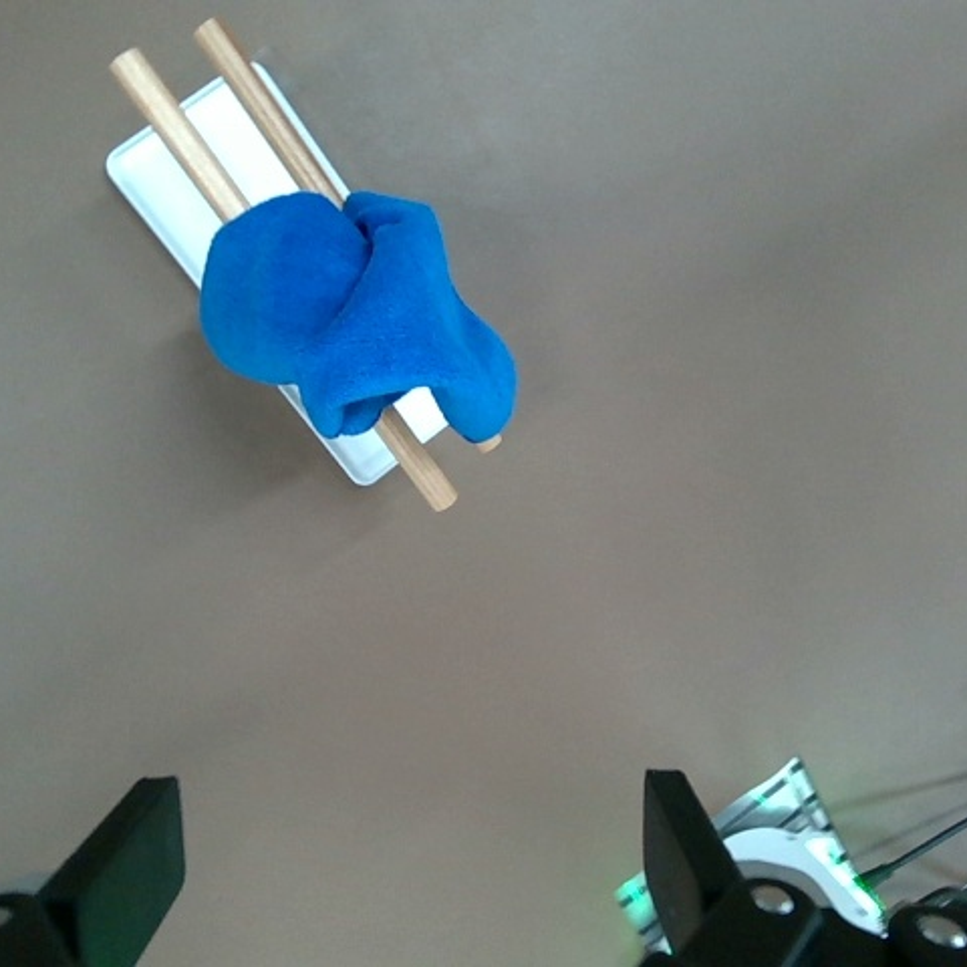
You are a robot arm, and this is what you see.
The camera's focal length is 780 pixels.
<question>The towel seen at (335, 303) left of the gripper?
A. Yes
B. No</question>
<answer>A</answer>
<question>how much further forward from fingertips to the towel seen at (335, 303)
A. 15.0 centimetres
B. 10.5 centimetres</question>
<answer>A</answer>
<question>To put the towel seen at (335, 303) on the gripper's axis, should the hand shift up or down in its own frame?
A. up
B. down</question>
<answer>A</answer>
